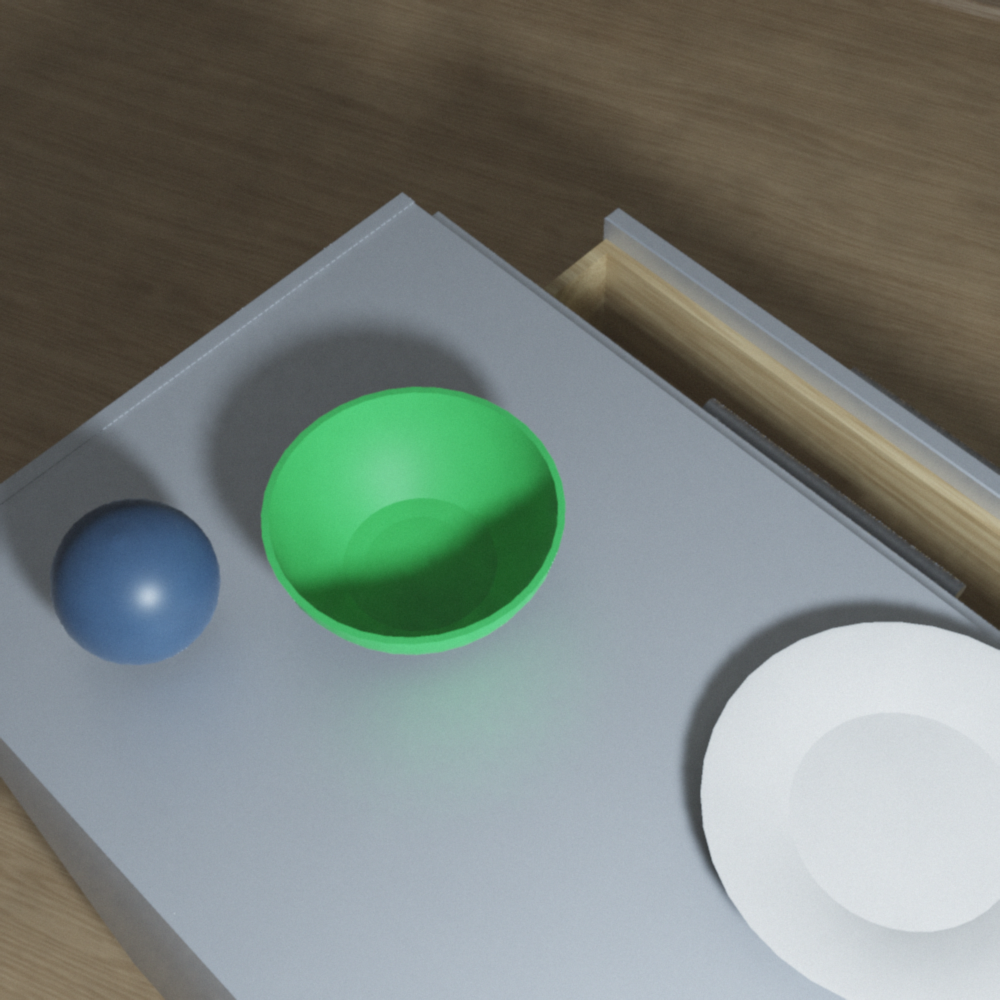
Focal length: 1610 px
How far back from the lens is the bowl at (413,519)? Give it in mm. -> The bowl at (413,519) sits about 703mm away.
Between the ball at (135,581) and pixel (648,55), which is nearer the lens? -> It's the ball at (135,581).
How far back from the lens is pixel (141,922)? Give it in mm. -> Approximately 742mm.
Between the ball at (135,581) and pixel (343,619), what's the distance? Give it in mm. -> Around 89mm, point to point.
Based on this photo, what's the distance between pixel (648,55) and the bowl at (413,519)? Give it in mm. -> Just about 1063mm.
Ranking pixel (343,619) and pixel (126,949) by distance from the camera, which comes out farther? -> pixel (126,949)
